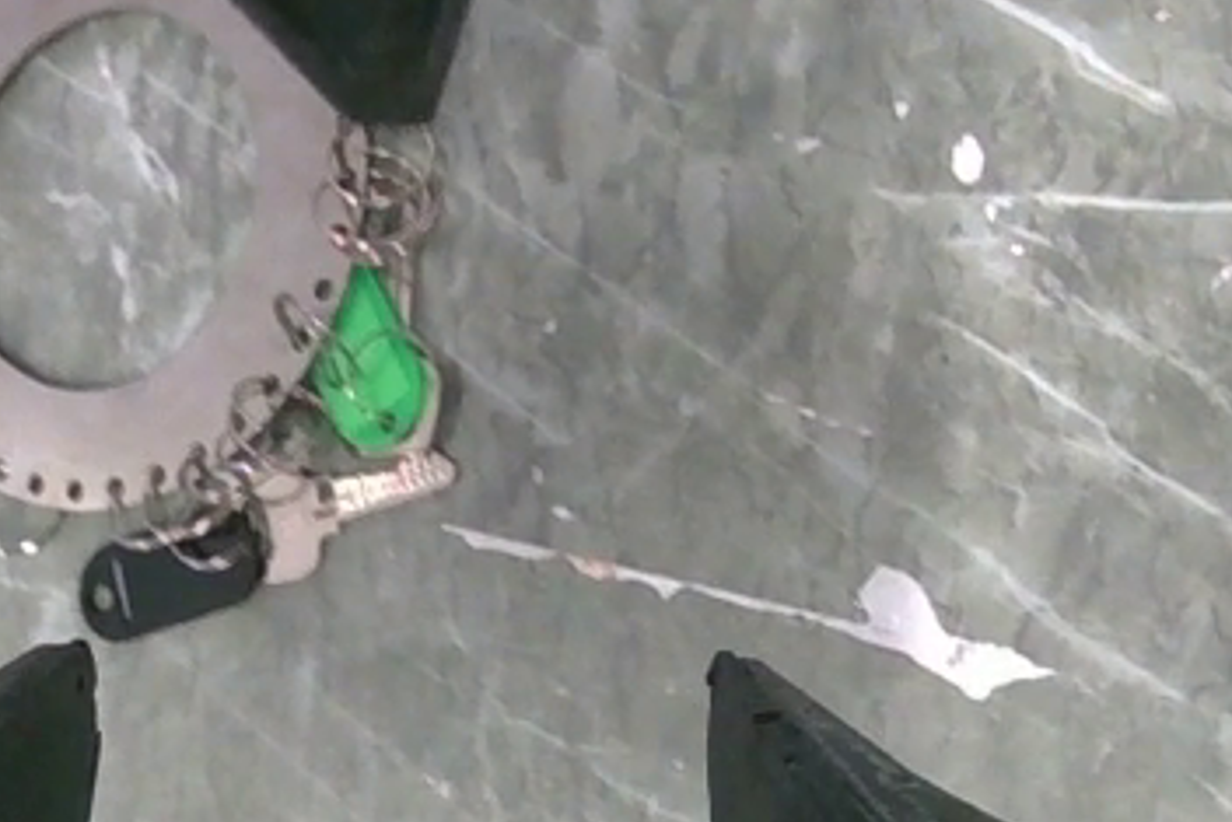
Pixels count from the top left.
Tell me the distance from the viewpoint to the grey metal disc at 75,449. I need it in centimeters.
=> 33.9 cm.
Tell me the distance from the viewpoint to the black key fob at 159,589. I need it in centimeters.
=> 32.5 cm.
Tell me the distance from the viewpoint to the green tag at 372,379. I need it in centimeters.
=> 30.5 cm.
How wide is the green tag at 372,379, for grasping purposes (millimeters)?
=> 24 mm.
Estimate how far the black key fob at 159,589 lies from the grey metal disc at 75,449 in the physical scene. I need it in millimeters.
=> 40 mm.
